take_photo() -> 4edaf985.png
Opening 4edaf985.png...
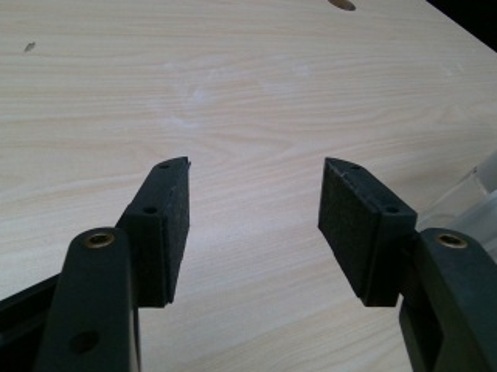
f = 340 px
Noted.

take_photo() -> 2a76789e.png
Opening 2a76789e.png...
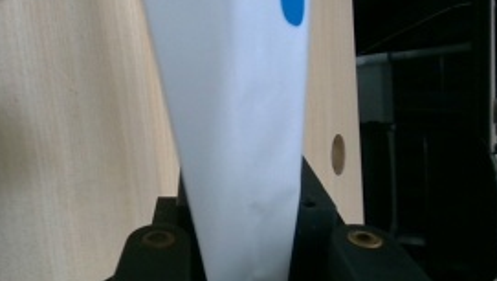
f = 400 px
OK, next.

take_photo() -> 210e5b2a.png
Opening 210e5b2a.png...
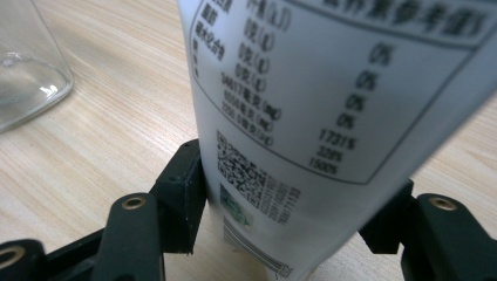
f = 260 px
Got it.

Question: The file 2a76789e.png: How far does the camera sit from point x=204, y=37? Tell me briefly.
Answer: Point x=204, y=37 sits about 0.059m away.

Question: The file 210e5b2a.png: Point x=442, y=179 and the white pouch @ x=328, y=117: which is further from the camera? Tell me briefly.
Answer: I'd go with point x=442, y=179.

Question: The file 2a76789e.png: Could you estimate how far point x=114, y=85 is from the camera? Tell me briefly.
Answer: Approximately 0.207m.

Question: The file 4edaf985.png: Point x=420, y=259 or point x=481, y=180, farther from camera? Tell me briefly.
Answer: I'd go with point x=481, y=180.

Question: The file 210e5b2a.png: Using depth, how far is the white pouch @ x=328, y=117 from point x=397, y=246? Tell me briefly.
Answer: Somewhere around 0.061m.

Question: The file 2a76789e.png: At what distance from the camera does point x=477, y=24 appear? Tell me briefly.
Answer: I'd estimate 1.094m.

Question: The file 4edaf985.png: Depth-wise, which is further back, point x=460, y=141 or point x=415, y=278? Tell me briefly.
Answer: Point x=460, y=141 sits farther back.

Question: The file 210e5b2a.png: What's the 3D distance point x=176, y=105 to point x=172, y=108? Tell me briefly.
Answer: approx 0.003m

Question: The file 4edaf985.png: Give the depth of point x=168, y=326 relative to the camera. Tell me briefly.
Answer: About 0.174m from the camera.

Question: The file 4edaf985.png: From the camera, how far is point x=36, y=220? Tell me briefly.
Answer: 0.188m or so.

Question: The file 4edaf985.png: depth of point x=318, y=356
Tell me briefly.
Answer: About 0.188m.

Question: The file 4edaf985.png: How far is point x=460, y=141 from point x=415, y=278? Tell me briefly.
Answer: Best guess: 0.357m.

